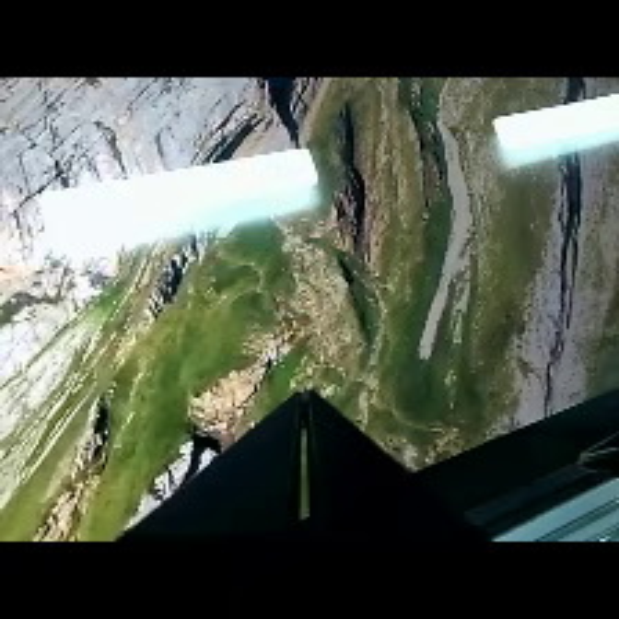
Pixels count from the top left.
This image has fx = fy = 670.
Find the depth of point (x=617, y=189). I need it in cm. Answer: 49.1cm
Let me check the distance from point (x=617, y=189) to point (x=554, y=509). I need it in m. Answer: 0.241m
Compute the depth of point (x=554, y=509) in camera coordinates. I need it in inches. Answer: 19.1in
